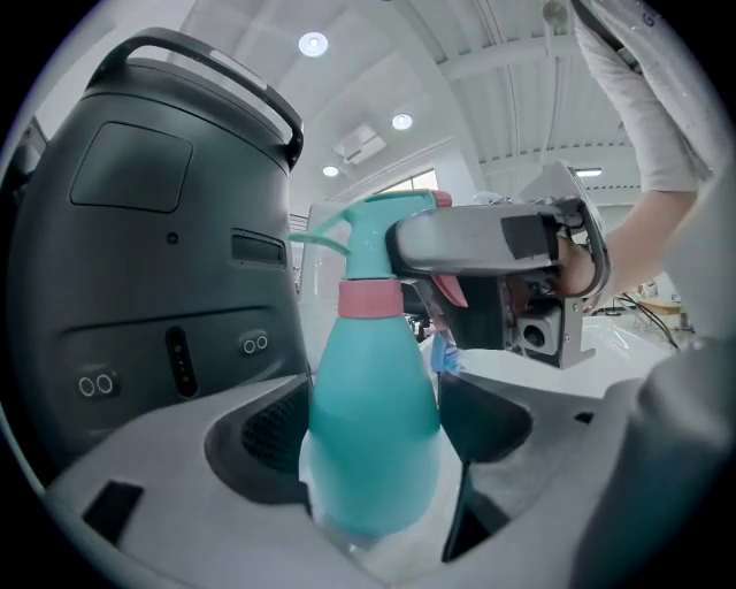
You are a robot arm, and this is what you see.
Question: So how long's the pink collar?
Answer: 2.8 cm

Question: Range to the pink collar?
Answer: 7.0 cm

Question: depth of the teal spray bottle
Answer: 6.0 cm

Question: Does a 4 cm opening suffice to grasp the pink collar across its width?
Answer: yes

